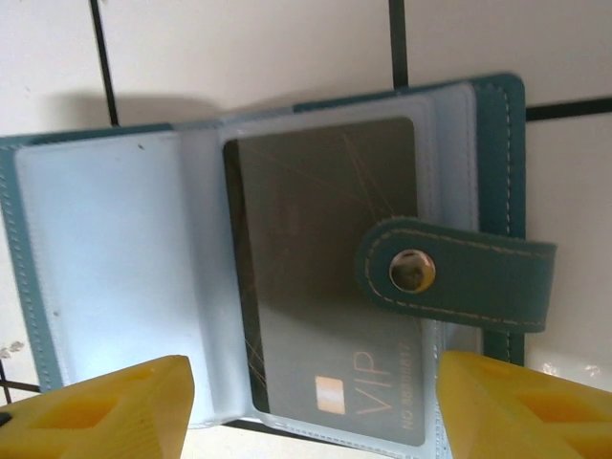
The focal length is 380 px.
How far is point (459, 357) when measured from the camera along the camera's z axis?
0.275ft

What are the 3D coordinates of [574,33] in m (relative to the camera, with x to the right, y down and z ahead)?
(0.061, -0.045, 0.085)

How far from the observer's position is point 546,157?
0.09 metres

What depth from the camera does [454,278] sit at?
0.264 feet

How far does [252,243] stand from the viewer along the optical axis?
111mm

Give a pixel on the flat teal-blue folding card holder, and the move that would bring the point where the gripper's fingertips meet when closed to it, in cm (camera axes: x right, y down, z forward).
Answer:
[497,162], offset (4.3, -5.1, -0.4)

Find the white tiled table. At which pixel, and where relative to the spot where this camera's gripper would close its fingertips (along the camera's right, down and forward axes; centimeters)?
[239, 47], offset (-2.2, -9.0, 1.9)

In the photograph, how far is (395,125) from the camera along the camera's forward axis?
0.292ft

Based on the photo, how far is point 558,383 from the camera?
0.07 meters

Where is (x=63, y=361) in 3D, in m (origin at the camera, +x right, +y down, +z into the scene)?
(-0.082, 0.044, 0.127)

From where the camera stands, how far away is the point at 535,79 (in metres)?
0.09

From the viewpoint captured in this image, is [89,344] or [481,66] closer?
[481,66]

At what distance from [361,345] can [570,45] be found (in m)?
0.09

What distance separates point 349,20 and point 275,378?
0.348ft

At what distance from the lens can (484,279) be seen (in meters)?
0.08

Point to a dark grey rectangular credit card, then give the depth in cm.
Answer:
(315, 249), 10.3 cm

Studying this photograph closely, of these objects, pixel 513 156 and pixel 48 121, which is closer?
pixel 513 156

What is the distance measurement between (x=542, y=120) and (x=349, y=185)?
4.9 centimetres

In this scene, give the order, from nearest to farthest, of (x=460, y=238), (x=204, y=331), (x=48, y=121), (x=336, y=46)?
1. (x=460, y=238)
2. (x=336, y=46)
3. (x=204, y=331)
4. (x=48, y=121)

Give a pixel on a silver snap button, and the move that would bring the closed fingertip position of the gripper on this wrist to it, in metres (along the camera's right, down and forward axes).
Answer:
(411,271), offset (0.021, -0.026, -0.011)

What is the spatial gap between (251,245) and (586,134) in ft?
0.29
